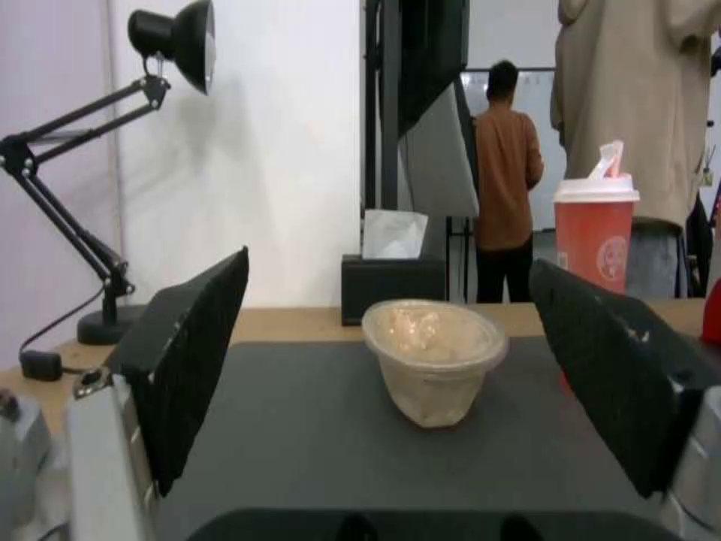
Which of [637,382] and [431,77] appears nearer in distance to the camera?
[637,382]

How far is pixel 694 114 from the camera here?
3.176 feet

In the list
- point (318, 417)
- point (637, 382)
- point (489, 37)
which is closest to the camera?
point (637, 382)

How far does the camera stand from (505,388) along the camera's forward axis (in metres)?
0.444

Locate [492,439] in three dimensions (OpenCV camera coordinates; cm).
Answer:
(12.8, 12.0, 34.8)

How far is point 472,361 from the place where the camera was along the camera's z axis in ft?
1.046

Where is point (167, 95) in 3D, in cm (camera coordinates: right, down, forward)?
(-41.5, -29.0, 78.8)

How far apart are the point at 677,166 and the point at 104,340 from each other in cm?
134.7

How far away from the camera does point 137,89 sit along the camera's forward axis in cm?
62.9

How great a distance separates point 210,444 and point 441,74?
72.5cm

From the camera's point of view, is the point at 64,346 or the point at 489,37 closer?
the point at 64,346

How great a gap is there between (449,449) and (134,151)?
802mm

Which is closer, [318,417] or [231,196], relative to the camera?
[318,417]

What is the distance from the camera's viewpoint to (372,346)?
0.364 metres

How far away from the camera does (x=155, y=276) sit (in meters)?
0.811

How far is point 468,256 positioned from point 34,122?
2.383 metres

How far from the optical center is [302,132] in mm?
809

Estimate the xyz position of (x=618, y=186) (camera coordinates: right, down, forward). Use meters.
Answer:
(0.276, -0.069, 0.382)

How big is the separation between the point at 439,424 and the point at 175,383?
0.314 meters

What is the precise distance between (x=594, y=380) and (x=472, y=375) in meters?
0.232

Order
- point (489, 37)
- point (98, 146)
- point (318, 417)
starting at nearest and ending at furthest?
point (318, 417) < point (98, 146) < point (489, 37)

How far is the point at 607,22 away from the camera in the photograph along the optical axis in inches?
40.27

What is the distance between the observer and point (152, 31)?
24.43 inches
